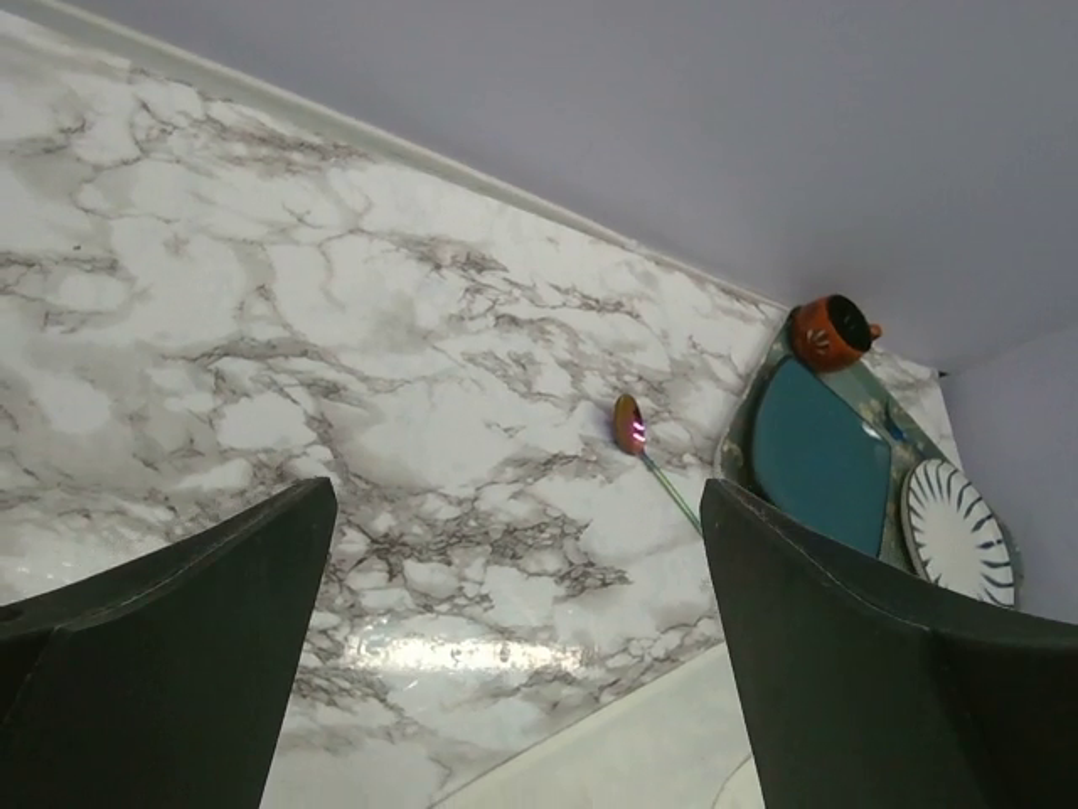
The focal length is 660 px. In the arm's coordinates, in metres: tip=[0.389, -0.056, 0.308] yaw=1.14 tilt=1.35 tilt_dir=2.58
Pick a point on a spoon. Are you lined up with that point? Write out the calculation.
Spoon: pixel (630, 433)
Where the gripper would land, going straight down: (275, 631)
Error right in the picture ≈ 0.253 m
Error up in the picture ≈ 0.171 m
Picture right, in the arm's axes = (cos(yaw), sin(yaw)) = (cos(1.14), sin(1.14)) = (0.418, 0.909)
Picture up, in the arm's axes = (-sin(yaw), cos(yaw)) = (-0.909, 0.418)
Move = error right × picture right + error up × picture up = 0.253 × (0.418, 0.909) + 0.171 × (-0.909, 0.418) = (-0.050, 0.301) m
New position = tip + move = (0.389, -0.056) + (-0.050, 0.301) = (0.339, 0.245) m
Length of the move = √((-0.050)² + 0.301²) = 0.305 m
Lined up (within 0.02 m)? 0.305 ≥ 0.02, so no
